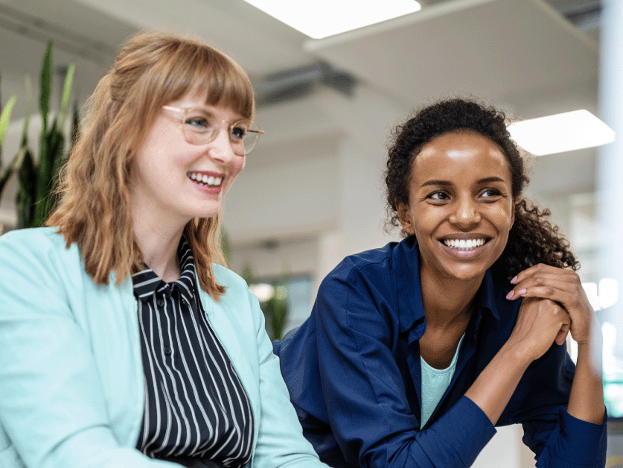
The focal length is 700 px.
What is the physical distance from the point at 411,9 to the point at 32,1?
102 inches

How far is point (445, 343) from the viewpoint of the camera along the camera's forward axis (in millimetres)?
1541

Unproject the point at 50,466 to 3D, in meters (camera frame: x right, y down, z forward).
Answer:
(-0.31, 0.28, 0.85)

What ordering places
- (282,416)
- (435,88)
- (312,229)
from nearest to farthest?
(282,416) → (435,88) → (312,229)

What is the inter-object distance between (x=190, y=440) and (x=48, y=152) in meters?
2.16

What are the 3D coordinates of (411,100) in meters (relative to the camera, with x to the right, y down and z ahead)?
(0.81, -1.08, 5.59)

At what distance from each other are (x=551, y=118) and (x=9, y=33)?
13.9 feet

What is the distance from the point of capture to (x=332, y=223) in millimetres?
7212

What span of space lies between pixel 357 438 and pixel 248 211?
676 centimetres

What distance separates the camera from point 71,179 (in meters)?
1.18

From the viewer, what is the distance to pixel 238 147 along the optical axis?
1180mm

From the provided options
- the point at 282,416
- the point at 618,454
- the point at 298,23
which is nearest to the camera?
the point at 282,416

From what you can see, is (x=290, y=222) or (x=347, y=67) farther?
(x=290, y=222)

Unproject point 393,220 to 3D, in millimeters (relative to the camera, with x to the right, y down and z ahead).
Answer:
(207, -35, 1756)

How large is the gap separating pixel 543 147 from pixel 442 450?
541 cm

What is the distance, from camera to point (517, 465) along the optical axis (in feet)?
9.35

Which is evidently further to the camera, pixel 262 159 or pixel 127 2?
pixel 262 159

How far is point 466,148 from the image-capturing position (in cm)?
141

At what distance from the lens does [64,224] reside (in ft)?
3.64

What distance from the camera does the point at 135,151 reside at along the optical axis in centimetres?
113

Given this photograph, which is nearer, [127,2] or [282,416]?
[282,416]

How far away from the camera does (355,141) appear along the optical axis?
6626 mm

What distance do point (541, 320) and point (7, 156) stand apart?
21.1 ft
